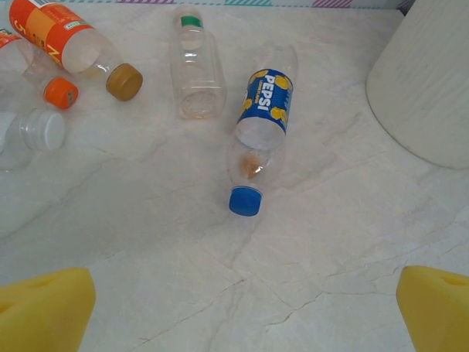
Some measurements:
Would the gripper have to move left or right to meet the cream bin located at (441, 75)?

Right

Determine how far the end effector tips are from the blue-labelled Pepsi bottle located at (263, 129).

23.9 centimeters

Robot self-check: advance 10 centimeters in gripper direction; still short of the cream bin located at (441, 75)? (yes/no)

Yes

What is the up/down distance the TCP must travel in the tool frame to align with the cream bin located at (441, 75)?

1.9 centimeters up

